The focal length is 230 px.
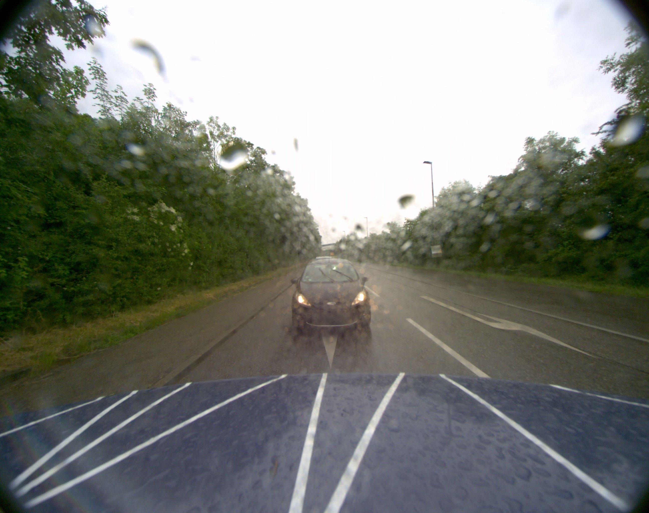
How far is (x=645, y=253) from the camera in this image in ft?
24.3

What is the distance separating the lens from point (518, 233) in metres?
14.3

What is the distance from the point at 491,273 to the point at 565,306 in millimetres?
9012

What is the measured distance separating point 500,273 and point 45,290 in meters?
19.0

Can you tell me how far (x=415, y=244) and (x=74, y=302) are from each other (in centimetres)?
3109

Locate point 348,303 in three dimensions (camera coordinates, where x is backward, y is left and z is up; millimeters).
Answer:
(-4968, -488, -978)

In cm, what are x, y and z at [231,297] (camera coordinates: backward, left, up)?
(-990, 411, -167)

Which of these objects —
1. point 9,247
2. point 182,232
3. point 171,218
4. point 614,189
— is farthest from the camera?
point 614,189

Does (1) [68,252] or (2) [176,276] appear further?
(2) [176,276]

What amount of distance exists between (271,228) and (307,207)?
21121 millimetres

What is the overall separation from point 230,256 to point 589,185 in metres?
18.2

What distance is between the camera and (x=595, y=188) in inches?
421

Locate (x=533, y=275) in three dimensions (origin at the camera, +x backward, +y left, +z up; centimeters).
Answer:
(-1326, -1212, -98)

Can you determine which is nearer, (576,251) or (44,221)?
(44,221)

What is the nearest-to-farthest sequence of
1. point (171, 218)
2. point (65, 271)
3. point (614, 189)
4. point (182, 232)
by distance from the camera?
point (65, 271)
point (171, 218)
point (182, 232)
point (614, 189)

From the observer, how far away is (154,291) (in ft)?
23.1

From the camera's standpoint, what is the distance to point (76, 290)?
16.7 ft

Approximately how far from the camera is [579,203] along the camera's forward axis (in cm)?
956

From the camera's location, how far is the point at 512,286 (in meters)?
10.3

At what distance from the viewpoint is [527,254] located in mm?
12615

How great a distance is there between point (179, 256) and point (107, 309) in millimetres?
2936

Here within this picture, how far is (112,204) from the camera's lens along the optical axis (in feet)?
20.5

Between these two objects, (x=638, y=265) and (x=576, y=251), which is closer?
(x=638, y=265)
